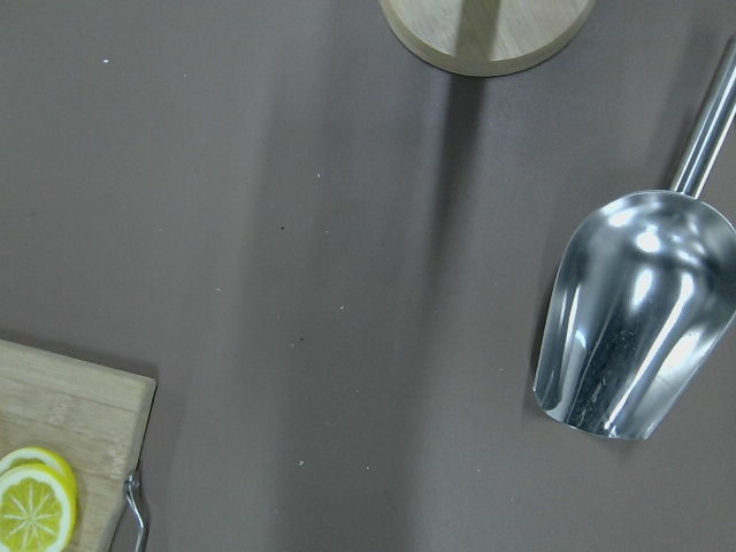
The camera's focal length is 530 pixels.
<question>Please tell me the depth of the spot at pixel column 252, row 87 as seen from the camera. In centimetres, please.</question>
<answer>approx. 37.4 centimetres</answer>
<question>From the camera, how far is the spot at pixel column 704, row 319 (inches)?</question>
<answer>approx. 11.6 inches</answer>
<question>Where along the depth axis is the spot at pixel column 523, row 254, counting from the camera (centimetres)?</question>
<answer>approx. 34.3 centimetres</answer>
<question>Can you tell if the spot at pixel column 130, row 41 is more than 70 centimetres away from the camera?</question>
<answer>nope</answer>
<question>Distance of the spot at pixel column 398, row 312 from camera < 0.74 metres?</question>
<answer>yep</answer>
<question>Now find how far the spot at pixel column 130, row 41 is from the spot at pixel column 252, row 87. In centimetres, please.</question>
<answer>approx. 10.1 centimetres</answer>
